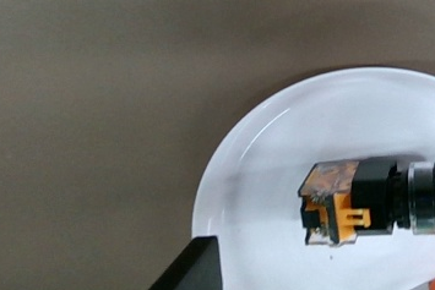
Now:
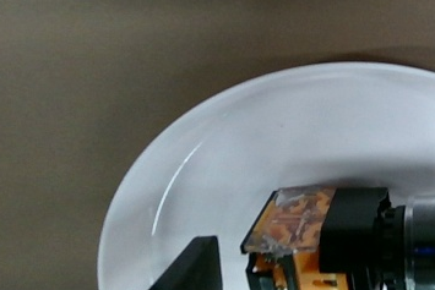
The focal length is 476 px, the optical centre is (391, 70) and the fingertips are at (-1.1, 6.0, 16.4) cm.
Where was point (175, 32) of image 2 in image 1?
[239, 57]
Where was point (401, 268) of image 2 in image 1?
[406, 208]
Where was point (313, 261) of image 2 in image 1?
[346, 201]
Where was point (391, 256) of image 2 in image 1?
[399, 199]
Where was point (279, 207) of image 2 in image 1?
[320, 172]
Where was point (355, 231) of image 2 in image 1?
[375, 181]
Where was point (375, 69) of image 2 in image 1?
[387, 73]
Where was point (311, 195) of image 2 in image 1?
[342, 165]
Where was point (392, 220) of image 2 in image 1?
[400, 177]
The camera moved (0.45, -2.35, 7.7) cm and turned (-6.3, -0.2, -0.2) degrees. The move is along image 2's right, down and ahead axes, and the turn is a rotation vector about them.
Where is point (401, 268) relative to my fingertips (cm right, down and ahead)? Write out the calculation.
Same point in image 1: (406, 208)
Lens distortion: small
Corrected for the turn = (406, 208) rotated by (6.3, 0.2, 0.2) degrees = (407, 153)
Disparity in y = 153 - 268 = -115 px
Pixels from centre = 153 - 70 = 83 px
Depth = (focal length × move down - pixels from centre × move ahead) / disparity = (476 × (-2.35) - 83 × 7.7) / (-115) = (-1118.6 - 639.1) / (-115) = -1757.7 / (-115) = 15.3 cm
Right of the camera = (x - centre x) × depth / focal length = (401 - 391) × 15.3 / 476 = 0.3 cm
Down from the camera = (y - centre y) × depth / focal length = (268 - 70) × 15.3 / 476 = 6.4 cm
Offset = (right, down, depth) - fingertips = (0.3, 6.4, 15.3) - (-1.1, 6.0, 16.4) = (1.4, 0.4, -1.1) cm
If I closed now, would that point be between the fingertips? yes
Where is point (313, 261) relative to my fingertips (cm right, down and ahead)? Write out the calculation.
Same point in image 1: (346, 201)
Lens distortion: small
Corrected for the turn = (346, 201) rotated by (6.3, 0.2, 0.2) degrees = (348, 146)
Disparity in y = 146 - 261 = -115 px
Pixels from centre = 146 - 70 = 76 px
Depth = (focal length × move down - pixels from centre × move ahead) / disparity = (476 × (-2.35) - 76 × 7.7) / (-115) = (-1118.6 - 585.2) / (-115) = -1703.8 / (-115) = 14.8 cm
Right of the camera = (x - centre x) × depth / focal length = (313 - 391) × 14.8 / 476 = -2.4 cm
Down from the camera = (y - centre y) × depth / focal length = (261 - 70) × 14.8 / 476 = 5.9 cm
Offset = (right, down, depth) - fingertips = (-2.4, 5.9, 14.8) - (-1.1, 6.0, 16.4) = (-1.3, -0.1, -1.6) cm
If I closed now, would that point be between the fingertips? yes
